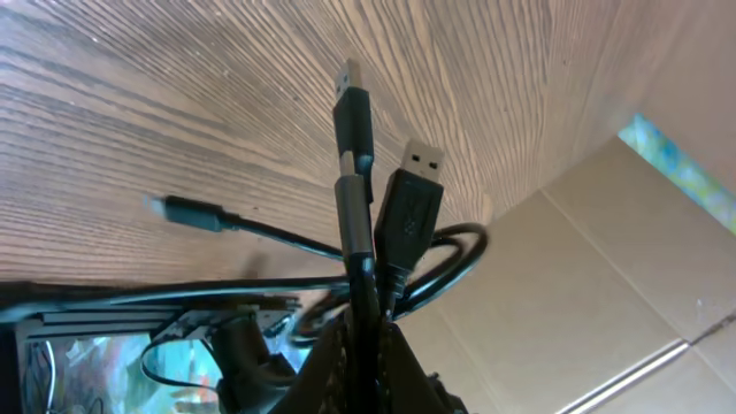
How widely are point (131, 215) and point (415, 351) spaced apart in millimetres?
794

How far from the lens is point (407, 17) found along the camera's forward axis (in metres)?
0.275

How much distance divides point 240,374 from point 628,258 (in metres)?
0.817

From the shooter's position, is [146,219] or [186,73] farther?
[146,219]

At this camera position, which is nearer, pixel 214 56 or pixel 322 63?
pixel 214 56

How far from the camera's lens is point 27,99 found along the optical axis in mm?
189

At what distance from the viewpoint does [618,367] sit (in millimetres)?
776

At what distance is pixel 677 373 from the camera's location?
0.740 m

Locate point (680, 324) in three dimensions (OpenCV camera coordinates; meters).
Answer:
(0.634, 0.239, 0.756)

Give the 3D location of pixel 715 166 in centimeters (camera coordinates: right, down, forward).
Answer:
(68.6, -8.2, 73.3)

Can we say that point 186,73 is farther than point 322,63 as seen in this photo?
No

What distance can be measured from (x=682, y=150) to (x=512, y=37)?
68.7 centimetres

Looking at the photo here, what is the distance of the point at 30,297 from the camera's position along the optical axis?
0.937 feet

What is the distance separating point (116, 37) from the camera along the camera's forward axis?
0.187 meters

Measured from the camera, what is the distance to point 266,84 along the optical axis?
258mm

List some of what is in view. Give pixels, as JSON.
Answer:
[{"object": "cords", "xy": [357, 219]}]

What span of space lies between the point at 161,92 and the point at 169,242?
164mm

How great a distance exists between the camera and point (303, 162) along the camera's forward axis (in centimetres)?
35.0
